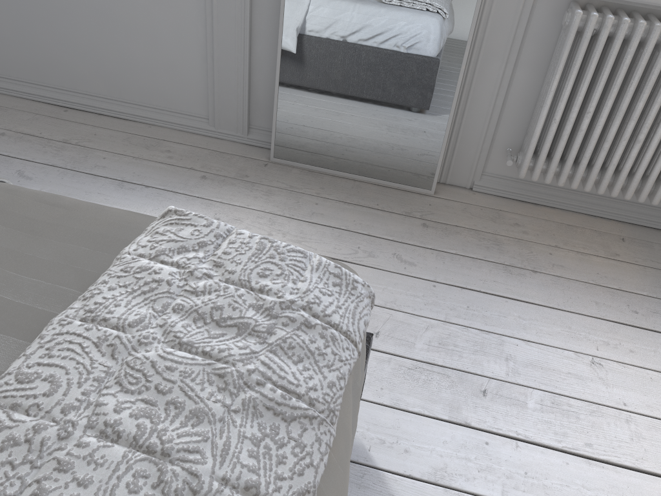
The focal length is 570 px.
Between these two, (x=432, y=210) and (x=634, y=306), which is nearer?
(x=634, y=306)

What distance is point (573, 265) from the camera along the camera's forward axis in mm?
1955

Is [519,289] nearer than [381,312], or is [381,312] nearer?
[381,312]

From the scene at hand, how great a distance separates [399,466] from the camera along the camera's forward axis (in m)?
1.28

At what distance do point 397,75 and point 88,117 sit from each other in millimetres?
1346

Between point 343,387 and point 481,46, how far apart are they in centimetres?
160

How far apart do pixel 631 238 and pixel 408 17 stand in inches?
45.4

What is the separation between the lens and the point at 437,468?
1.29 metres

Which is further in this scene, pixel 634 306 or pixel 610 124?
pixel 610 124

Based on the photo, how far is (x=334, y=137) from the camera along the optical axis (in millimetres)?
2203

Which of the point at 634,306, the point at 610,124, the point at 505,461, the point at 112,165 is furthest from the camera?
the point at 112,165

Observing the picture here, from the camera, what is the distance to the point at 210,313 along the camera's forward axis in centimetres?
77

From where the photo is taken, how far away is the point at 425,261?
189cm

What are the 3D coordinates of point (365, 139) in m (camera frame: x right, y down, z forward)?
(0.13, -0.41, 2.18)

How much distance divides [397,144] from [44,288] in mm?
1551

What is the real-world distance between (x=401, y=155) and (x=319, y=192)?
13.5 inches

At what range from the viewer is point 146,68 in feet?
7.72

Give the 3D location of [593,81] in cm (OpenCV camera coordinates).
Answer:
(89, -56, 194)

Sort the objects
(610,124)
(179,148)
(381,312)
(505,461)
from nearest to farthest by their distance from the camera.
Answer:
(505,461), (381,312), (610,124), (179,148)

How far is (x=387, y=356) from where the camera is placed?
1537 millimetres

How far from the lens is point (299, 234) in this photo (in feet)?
6.36

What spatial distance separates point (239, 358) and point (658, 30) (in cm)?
171

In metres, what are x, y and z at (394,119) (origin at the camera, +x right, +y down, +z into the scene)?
(0.24, -0.47, 2.12)
